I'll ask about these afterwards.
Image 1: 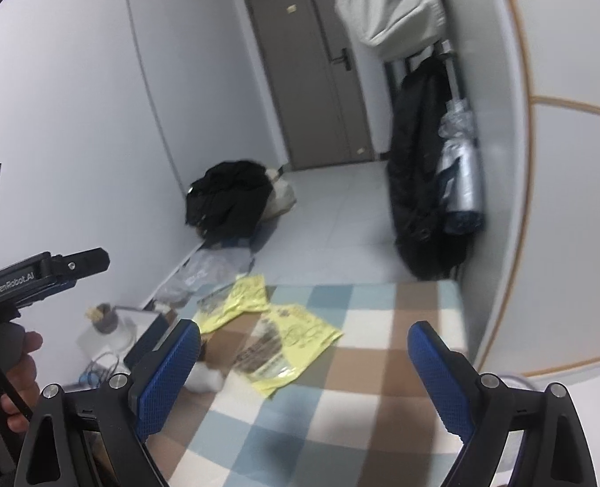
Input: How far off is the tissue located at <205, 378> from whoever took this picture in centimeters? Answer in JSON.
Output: {"result_cm": 29.3}
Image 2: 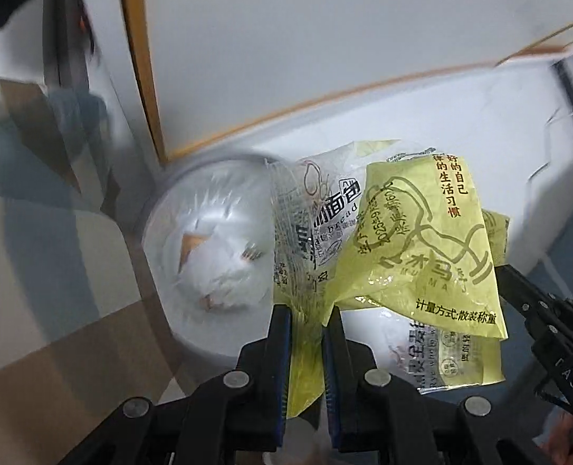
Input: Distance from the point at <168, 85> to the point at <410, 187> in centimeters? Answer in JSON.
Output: {"result_cm": 18.4}
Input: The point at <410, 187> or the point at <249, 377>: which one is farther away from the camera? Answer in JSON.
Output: {"result": "point at <410, 187>"}
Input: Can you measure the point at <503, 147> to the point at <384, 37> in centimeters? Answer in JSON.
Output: {"result_cm": 63.1}
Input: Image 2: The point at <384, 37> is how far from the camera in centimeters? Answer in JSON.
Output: {"result_cm": 28.7}
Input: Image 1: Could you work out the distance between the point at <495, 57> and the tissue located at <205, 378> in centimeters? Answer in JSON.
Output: {"result_cm": 52.4}
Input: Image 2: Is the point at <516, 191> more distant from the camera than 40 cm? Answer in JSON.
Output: {"result": true}
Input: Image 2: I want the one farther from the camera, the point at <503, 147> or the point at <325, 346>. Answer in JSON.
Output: {"result": "point at <503, 147>"}
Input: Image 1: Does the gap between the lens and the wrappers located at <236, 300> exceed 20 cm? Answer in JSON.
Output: {"result": true}
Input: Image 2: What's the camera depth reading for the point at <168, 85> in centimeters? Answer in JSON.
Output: {"result_cm": 20.8}
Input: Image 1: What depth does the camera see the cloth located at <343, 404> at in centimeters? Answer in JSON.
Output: {"result_cm": 24.6}
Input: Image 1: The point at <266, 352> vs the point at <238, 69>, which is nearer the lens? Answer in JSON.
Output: {"result": "point at <266, 352>"}
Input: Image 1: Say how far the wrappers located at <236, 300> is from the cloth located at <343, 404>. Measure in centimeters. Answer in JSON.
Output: {"result_cm": 22.4}
